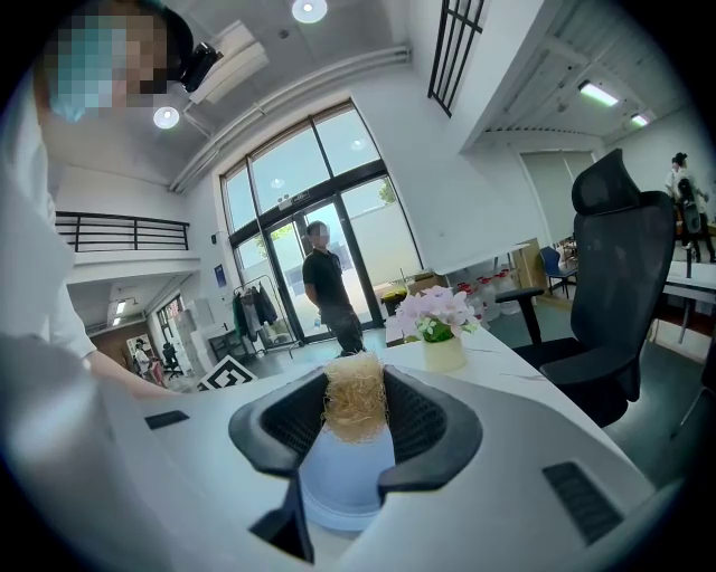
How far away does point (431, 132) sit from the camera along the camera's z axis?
2.013m

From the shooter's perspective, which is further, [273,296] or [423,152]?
[273,296]

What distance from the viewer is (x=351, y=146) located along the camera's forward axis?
258.5 cm

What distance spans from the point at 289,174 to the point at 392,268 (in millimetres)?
2653

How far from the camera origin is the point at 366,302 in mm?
2804

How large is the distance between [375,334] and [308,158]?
3422 mm

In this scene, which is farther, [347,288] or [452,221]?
[347,288]

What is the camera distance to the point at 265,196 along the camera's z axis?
2.961m

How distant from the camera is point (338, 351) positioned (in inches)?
94.00

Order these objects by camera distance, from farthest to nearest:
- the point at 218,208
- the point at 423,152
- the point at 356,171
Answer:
the point at 218,208, the point at 356,171, the point at 423,152

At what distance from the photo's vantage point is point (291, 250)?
9.738ft

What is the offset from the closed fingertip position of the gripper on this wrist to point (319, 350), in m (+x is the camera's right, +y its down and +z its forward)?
(-0.577, 1.071, 2.530)

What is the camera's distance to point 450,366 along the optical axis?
0.331 meters

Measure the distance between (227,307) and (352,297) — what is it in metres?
2.664

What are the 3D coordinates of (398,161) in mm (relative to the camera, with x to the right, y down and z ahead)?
(676, -1859, 2219)

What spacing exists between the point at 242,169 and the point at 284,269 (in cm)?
266.8

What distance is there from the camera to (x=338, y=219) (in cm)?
275.7

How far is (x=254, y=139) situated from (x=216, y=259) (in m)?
2.701

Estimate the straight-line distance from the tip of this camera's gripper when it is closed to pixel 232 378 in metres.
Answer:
0.222

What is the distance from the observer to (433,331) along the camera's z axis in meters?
0.320

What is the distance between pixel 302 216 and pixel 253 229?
111.0 cm

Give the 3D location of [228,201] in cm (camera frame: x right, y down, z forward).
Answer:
(-290.7, -186.6, 313.7)

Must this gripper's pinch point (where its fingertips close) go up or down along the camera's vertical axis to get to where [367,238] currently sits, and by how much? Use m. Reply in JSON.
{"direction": "up", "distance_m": 0.776}

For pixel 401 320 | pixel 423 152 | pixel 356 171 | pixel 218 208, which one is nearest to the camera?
pixel 401 320

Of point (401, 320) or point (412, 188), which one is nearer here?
point (401, 320)

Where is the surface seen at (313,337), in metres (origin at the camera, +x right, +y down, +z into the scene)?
(-0.776, 1.058, 3.057)

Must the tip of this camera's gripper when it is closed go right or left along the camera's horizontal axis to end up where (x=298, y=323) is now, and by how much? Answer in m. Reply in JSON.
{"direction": "left", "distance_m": 1.081}
